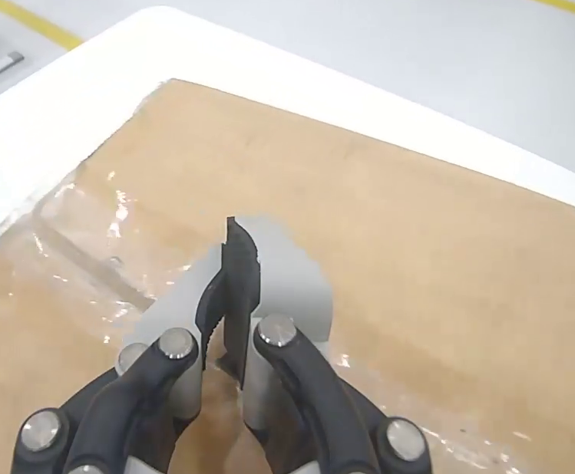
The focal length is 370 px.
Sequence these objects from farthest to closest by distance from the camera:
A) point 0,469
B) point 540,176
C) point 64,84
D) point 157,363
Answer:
point 64,84
point 540,176
point 0,469
point 157,363

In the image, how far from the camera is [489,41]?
5.044 feet

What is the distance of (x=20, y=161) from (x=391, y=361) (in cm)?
49.3

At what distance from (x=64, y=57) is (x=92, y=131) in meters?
0.212

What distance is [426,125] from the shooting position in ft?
1.349

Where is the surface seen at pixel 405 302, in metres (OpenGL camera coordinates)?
(0.040, -0.024, -0.136)

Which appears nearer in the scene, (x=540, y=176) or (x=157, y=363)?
(x=157, y=363)

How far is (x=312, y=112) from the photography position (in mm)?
436

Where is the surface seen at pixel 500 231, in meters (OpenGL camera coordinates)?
(0.080, 0.002, -0.150)

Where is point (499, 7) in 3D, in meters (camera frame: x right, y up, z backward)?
(0.903, 0.980, -1.668)

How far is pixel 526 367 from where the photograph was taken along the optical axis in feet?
0.399

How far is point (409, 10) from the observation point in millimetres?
1676

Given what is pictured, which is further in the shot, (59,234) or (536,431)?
(59,234)

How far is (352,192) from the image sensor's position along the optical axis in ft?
0.540

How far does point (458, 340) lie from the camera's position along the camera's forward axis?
0.418 ft

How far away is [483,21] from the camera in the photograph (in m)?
1.613

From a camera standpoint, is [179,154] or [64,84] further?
[64,84]

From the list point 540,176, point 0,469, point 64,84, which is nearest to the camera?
point 0,469

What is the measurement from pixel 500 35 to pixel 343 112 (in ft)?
4.985

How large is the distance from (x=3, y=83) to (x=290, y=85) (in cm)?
175.4

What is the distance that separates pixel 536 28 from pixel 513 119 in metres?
0.590

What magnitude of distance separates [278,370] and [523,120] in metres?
1.498

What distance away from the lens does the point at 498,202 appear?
0.158 metres
